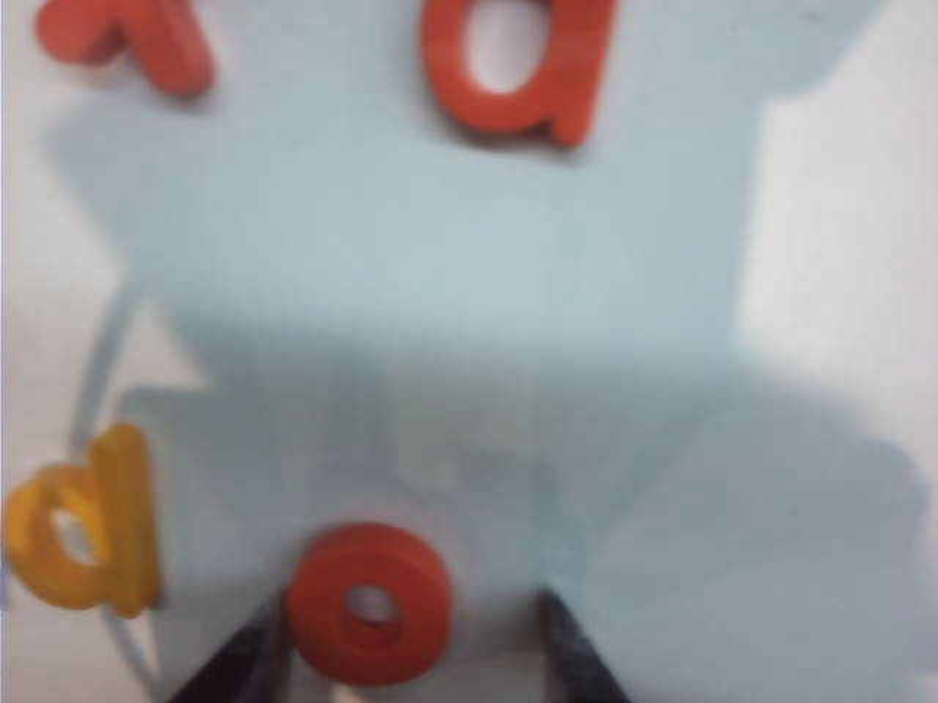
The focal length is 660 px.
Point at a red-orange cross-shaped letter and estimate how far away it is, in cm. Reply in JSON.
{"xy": [79, 30], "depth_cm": 7.9}
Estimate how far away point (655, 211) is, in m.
0.08
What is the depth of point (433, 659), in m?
0.10
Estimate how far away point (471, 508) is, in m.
0.10
